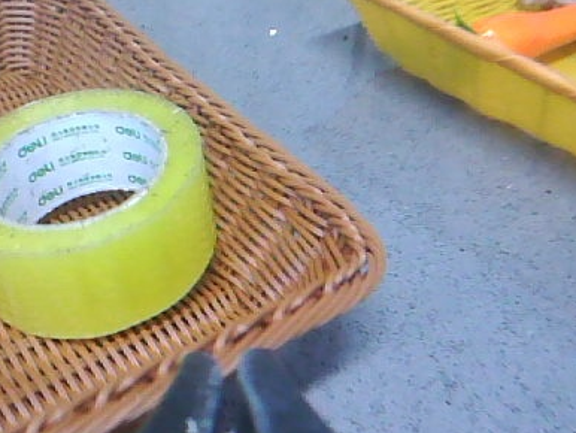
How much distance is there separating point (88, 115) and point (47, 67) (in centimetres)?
14.9

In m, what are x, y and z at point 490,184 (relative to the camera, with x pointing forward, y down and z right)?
(0.432, -0.018, 0.114)

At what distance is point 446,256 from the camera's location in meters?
0.383

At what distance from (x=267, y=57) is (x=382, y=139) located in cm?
12.8

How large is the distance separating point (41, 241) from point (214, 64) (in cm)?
28.9

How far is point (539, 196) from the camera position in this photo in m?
0.427

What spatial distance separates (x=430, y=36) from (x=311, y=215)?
195 millimetres

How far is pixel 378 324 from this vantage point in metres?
0.340

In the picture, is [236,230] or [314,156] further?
[314,156]

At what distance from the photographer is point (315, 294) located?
26.1 centimetres

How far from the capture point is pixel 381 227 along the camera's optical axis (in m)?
0.396

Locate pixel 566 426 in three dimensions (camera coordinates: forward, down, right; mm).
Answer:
(307, 84, 111)

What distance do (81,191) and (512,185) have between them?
24.1 cm

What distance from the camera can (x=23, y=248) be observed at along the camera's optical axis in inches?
10.36

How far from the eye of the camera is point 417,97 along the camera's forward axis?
50.6cm

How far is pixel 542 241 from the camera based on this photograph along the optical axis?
39.8 centimetres

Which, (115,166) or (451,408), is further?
(115,166)

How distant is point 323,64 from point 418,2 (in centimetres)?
8.3

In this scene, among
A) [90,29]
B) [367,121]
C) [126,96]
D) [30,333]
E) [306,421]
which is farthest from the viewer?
[367,121]

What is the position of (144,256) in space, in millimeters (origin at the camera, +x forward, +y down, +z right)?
(275, 15, -55)

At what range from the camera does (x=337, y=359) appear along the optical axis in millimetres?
322

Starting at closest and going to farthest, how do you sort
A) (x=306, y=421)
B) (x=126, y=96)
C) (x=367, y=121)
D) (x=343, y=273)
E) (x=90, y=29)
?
(x=306, y=421) < (x=343, y=273) < (x=126, y=96) < (x=90, y=29) < (x=367, y=121)
